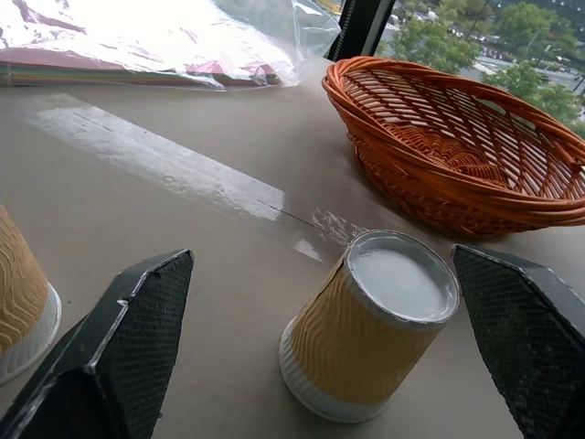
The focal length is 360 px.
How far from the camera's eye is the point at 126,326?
0.067 meters

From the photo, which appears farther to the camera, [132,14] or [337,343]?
[132,14]

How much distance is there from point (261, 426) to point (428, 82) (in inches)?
14.70

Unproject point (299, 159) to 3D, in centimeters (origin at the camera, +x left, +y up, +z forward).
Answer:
(-1.1, 5.6, 34.4)

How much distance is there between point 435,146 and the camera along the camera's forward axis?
399 mm

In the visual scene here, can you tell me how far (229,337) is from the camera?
0.197m

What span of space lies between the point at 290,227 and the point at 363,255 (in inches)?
5.06

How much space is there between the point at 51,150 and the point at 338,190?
0.233 m

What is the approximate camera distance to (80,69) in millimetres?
327

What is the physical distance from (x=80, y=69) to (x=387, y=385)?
0.355 metres

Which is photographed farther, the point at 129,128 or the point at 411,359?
the point at 129,128

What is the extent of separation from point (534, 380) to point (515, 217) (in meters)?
0.208

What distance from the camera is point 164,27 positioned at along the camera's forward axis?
0.439 meters

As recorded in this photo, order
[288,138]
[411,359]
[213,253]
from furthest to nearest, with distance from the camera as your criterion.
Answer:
[288,138] > [213,253] > [411,359]

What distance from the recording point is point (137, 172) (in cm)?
27.8

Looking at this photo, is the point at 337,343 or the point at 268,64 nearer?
the point at 337,343

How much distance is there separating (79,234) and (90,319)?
0.608ft

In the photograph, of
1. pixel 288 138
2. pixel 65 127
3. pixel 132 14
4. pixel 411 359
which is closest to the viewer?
pixel 411 359

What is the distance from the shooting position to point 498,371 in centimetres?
8.1

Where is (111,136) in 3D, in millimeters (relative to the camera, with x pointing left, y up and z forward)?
(147, 69, 301)

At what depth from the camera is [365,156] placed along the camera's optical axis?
337mm

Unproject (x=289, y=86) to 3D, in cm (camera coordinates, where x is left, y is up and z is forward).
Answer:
(-0.3, 16.8, 45.9)

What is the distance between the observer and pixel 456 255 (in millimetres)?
103
